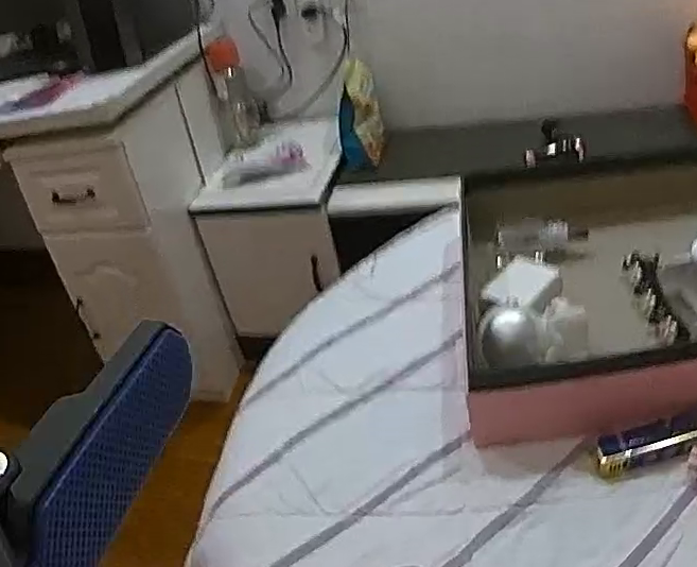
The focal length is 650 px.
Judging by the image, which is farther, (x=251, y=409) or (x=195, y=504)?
(x=195, y=504)

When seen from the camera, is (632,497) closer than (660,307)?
Yes

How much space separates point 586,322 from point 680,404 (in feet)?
0.245

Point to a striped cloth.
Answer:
(472, 500)

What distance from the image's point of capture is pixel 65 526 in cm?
7.6

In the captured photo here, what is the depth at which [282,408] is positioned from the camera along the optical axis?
421 millimetres

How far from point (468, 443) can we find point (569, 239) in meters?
0.197

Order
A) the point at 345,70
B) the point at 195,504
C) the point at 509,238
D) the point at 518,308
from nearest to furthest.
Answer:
the point at 518,308 → the point at 509,238 → the point at 195,504 → the point at 345,70

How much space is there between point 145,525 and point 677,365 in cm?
117.3

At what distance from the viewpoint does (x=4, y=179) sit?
1.998 m

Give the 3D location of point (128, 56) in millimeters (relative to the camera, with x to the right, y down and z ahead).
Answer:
(-463, -437, 1232)

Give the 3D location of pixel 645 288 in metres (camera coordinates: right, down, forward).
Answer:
(0.201, 0.009, 0.417)

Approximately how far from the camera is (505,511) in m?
0.323

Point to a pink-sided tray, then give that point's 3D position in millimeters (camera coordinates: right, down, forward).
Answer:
(557,399), at (109, 66, 338)

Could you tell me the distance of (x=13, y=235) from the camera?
7.017 ft

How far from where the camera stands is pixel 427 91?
4.857 ft

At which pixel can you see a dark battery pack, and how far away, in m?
[658,439], 0.321 m

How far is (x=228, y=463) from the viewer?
0.393m

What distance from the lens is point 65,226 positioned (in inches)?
49.36

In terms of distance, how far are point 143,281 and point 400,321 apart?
3.106 feet
